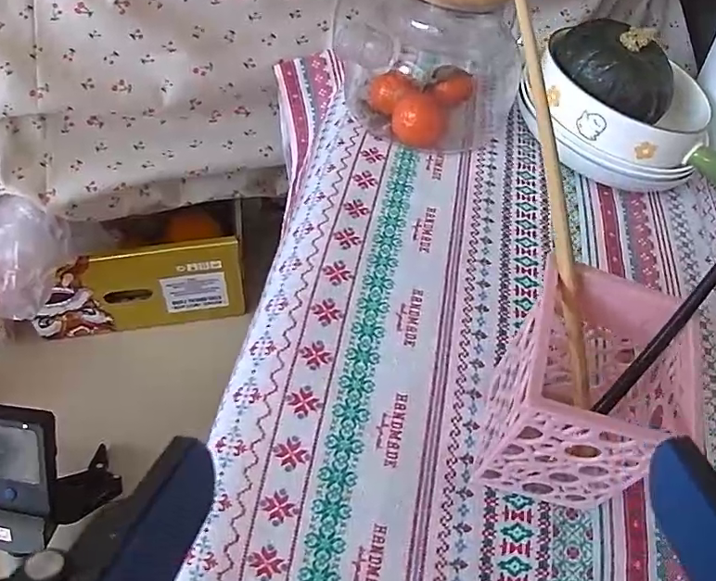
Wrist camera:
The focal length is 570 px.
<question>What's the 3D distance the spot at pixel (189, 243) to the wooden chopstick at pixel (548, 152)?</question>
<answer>Close to 0.446 m.</answer>
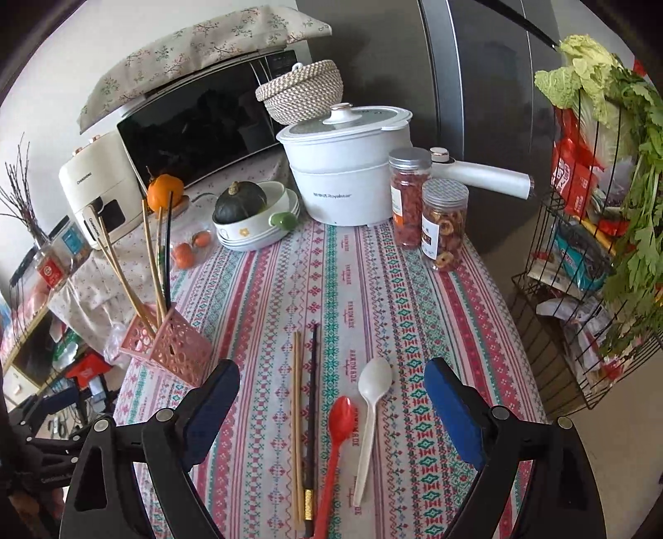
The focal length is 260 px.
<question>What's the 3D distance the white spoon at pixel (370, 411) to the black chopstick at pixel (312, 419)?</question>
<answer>Close to 0.059 m.</answer>
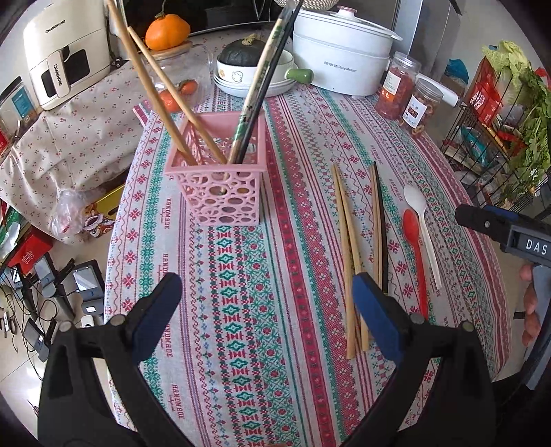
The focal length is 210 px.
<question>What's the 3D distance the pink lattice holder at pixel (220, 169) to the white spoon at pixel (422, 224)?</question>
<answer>Close to 0.261 m.</answer>
